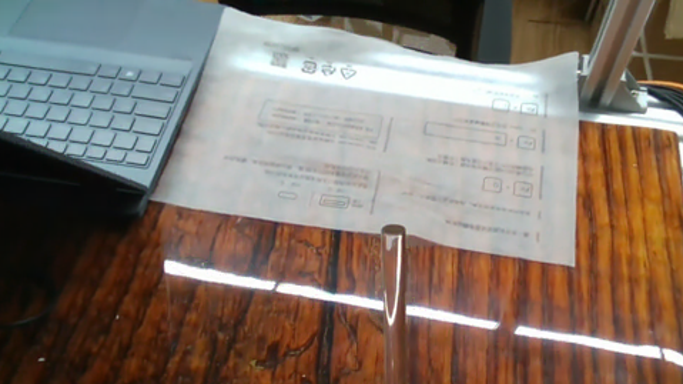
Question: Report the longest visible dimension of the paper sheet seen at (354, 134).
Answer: 34.3 cm

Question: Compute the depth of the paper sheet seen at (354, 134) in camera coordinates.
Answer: 56.9 cm

